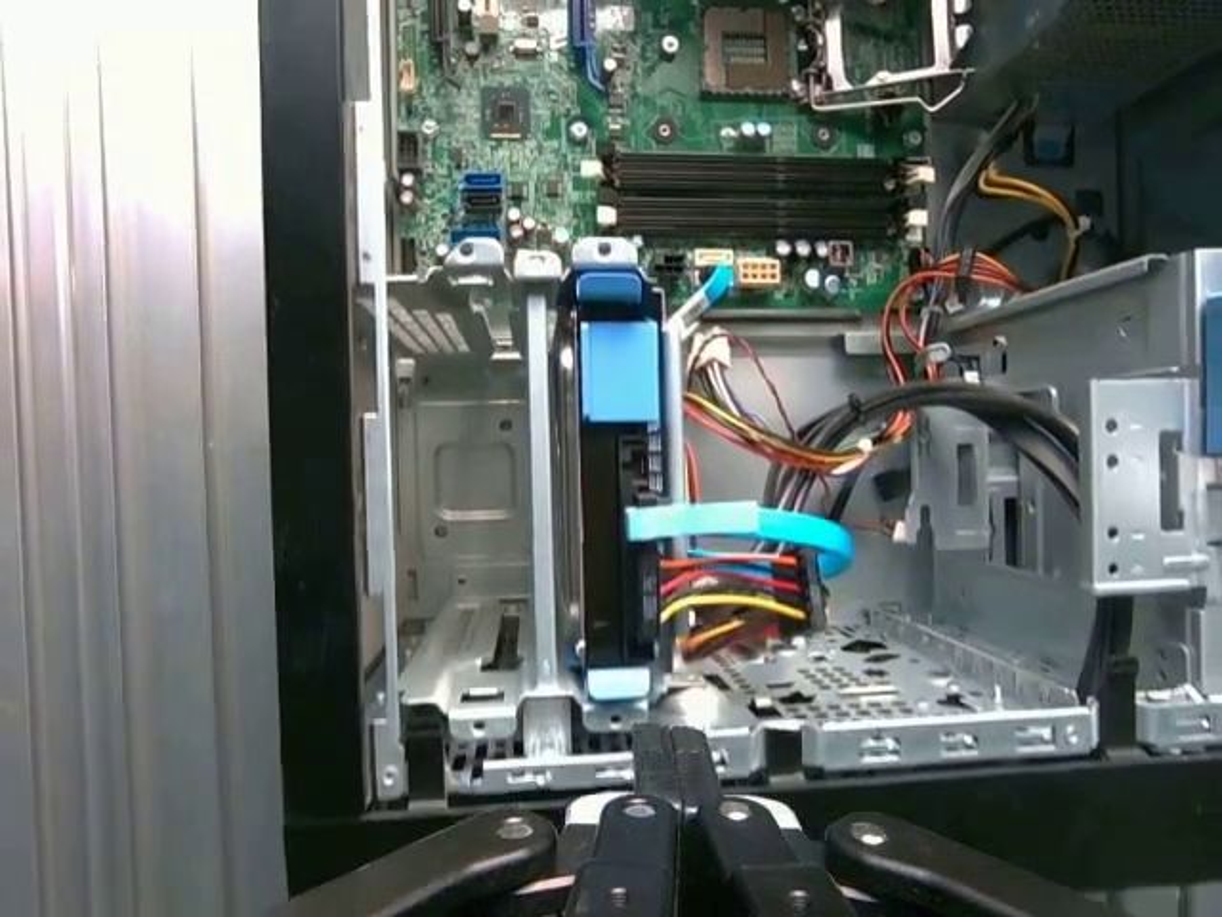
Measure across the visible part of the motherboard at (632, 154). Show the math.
Real span ≈ 24.9 cm
Opposite edges: (394, 154), (921, 154)
Span in the image = 921 - 394 = 527 px
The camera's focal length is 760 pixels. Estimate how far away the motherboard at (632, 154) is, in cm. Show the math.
Distance from the camera = focal length * real span / span in the image = 760 * 24.9 / 527 = 35.9 cm
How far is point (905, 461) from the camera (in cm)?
37.2
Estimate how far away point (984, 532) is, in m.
0.324
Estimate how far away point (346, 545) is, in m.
0.183
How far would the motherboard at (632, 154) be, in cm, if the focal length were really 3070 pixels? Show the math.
Distance from the camera = focal length * real span / span in the image = 3070 * 24.9 / 527 = 145.1 cm
